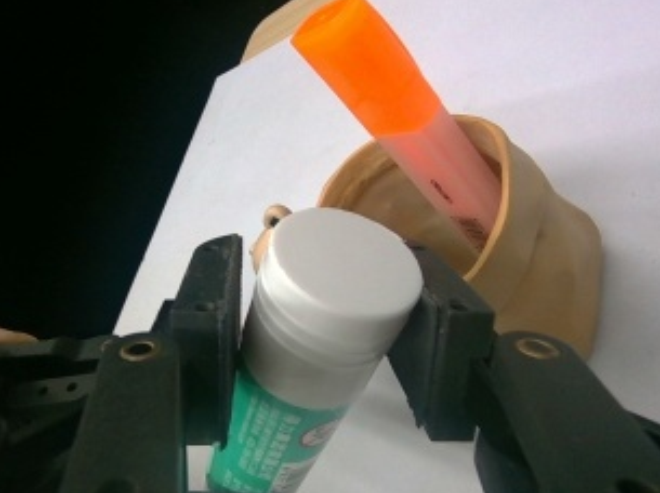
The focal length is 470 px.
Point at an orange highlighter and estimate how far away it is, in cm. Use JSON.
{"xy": [347, 42], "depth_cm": 11.9}
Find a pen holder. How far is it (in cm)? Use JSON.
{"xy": [533, 273], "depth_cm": 12.7}
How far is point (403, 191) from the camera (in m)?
0.183
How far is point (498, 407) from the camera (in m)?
0.062
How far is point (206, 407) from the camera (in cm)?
7.4
